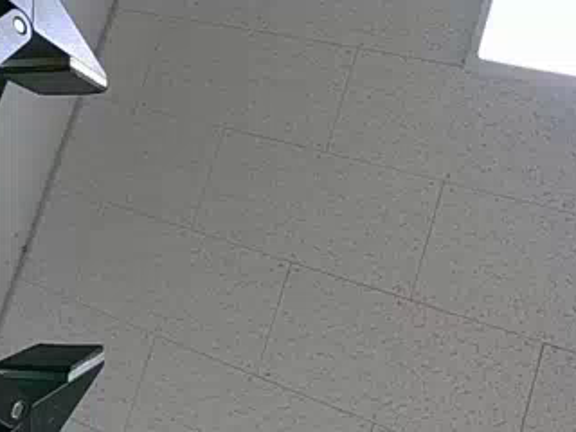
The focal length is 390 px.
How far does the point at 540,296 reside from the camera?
86.0cm

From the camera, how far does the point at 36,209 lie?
1162mm

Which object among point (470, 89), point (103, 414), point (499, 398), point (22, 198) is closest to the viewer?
point (499, 398)

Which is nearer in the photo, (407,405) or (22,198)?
(407,405)

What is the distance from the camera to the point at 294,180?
1016mm

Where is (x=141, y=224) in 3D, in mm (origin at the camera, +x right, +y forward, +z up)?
(-411, 1087, -23)

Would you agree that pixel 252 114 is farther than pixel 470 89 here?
Yes

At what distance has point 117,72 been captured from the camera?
3.878 feet

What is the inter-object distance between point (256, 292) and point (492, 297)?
1.825 feet

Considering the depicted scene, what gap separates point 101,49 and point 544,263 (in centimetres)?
136.1

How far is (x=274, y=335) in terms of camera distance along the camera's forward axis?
0.97 m

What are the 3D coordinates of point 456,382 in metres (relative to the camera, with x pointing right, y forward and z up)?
(0.379, 0.869, -0.376)

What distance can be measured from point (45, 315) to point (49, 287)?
0.08 metres

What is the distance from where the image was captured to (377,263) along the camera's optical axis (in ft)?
3.09

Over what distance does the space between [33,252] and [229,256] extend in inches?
24.42

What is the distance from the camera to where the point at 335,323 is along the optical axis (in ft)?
3.09

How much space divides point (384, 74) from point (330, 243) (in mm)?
461

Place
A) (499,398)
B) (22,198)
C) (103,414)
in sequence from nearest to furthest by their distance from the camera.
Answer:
(499,398), (103,414), (22,198)

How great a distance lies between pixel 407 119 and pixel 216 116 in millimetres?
513

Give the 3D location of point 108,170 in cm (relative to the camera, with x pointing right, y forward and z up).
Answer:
(-52.6, 113.6, 13.5)

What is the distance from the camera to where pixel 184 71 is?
1.13 meters

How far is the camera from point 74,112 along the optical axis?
46.91 inches

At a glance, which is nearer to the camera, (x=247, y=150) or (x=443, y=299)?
(x=443, y=299)
